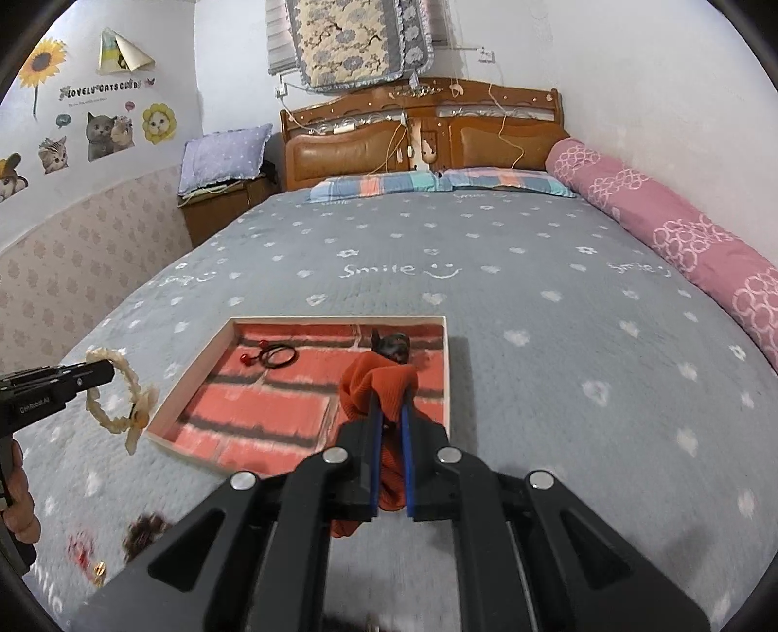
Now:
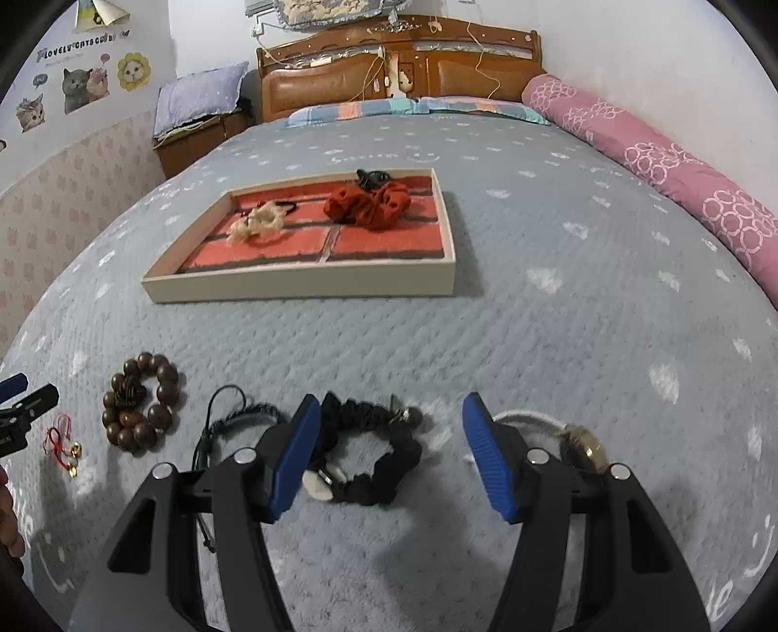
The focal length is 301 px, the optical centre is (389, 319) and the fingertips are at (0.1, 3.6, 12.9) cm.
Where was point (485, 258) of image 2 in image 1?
[488, 454]
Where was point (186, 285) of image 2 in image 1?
[185, 451]
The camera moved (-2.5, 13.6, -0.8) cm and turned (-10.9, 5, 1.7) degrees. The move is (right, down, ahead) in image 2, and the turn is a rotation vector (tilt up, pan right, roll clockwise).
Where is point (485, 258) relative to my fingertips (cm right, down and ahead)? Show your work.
Same point in image 1: (488, 454)
Lens distortion: too large to triangulate
Depth by eye ≈ 28.4 cm
Right of the camera ≈ 9.5 cm
Down from the camera ≈ -6.1 cm
Offset = (right, down, depth) − fingertips = (9.5, -6.1, 28.4) − (0.1, 3.6, 12.9) = (9.4, -9.7, 15.5) cm
Is that point where the fingertips would close? no
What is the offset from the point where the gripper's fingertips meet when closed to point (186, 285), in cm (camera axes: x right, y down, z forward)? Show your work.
Same point in image 1: (185, 451)
Lens distortion: too large to triangulate
Depth by eye ≈ 24.6 cm
Right of the camera ≈ -20.1 cm
Down from the camera ≈ -3.3 cm
Offset = (right, down, depth) − fingertips = (-20.1, -3.3, 24.6) − (0.1, 3.6, 12.9) = (-20.2, -6.9, 11.7) cm
Is that point where the fingertips would close? no
